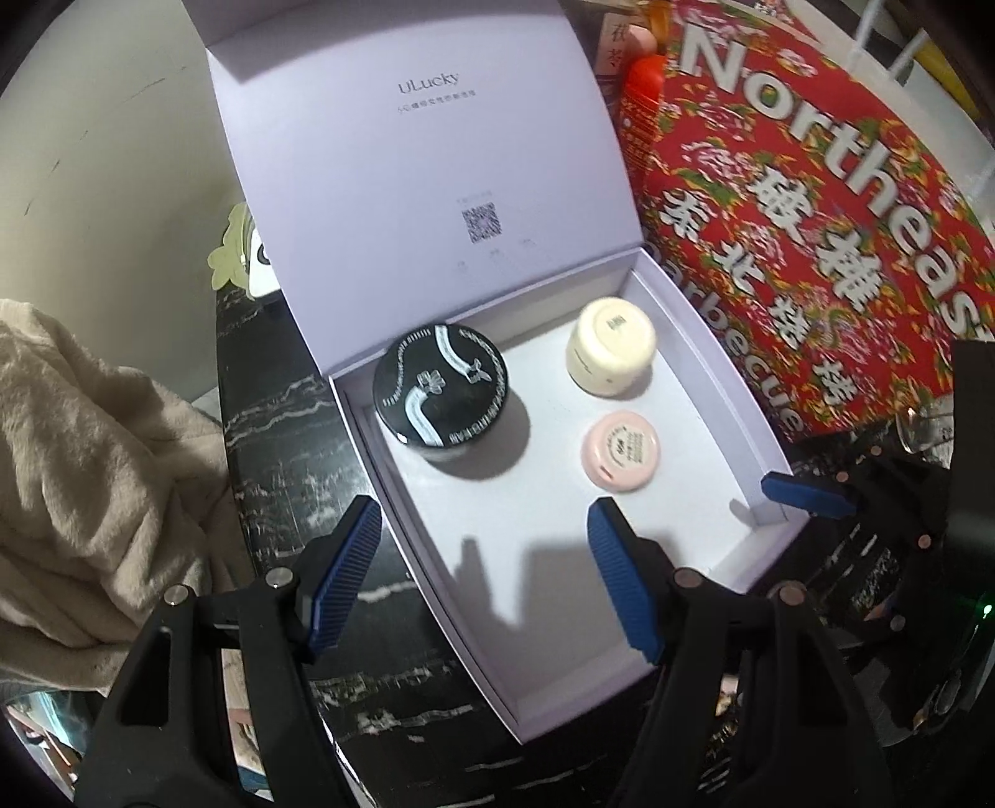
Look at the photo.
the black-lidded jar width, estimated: 66 millimetres
